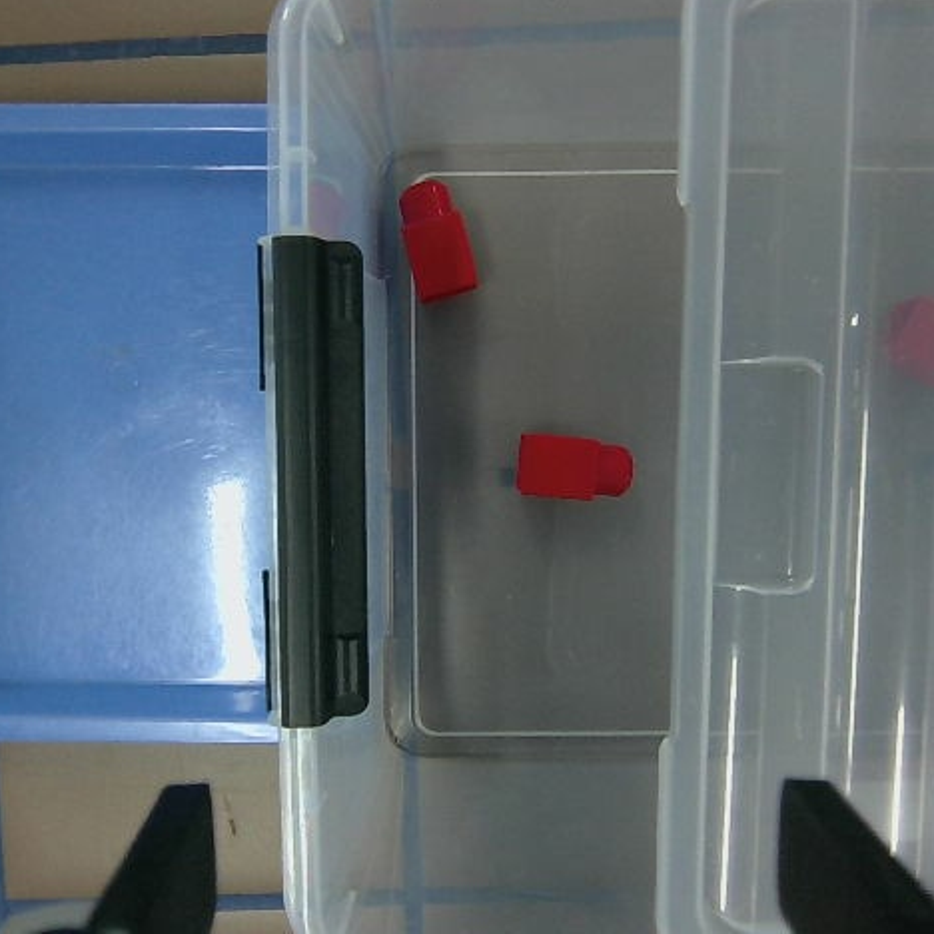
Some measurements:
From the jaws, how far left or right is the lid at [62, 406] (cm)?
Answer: Left: 21.5 centimetres.
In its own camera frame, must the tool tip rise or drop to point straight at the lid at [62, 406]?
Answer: Up.
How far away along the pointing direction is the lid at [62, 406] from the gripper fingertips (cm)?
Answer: 35.6 centimetres.
